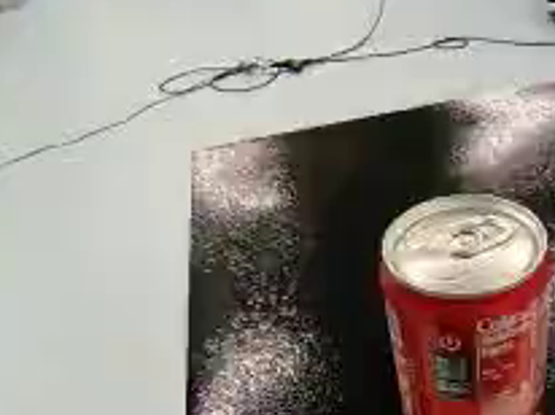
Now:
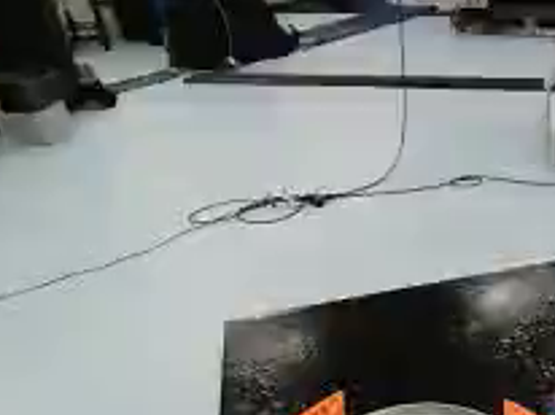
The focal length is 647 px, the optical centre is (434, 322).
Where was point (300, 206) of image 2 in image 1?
[277, 72]
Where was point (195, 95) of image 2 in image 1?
out of view
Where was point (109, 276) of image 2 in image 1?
[81, 150]
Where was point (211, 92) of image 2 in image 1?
out of view
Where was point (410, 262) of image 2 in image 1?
hidden
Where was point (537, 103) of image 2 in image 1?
out of view
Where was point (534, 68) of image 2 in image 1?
out of view
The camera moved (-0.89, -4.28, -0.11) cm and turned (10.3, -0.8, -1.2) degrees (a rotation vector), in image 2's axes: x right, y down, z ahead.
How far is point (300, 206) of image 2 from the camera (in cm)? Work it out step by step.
In image 1: (277, 72)
Lens distortion: small
Corrected for the turn = (277, 72) rotated by (-10.3, 0.8, 1.2) degrees = (298, 196)
Shift in y = 196 − 206 = -10 px
Pixels from centre = 196 − 322 = -126 px
Depth = (focal length × move down − pixels from centre × move ahead) ÷ shift = (647 × (-4.28) − (-126) × (-0.11)) ÷ (-10) = (-2769.16 − 13.86) ÷ (-10) = -2783.02 ÷ (-10) = 278.3 cm
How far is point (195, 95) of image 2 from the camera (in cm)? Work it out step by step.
In image 1: out of view, so can't triangulate
Estimated depth ≈ 450.2 cm
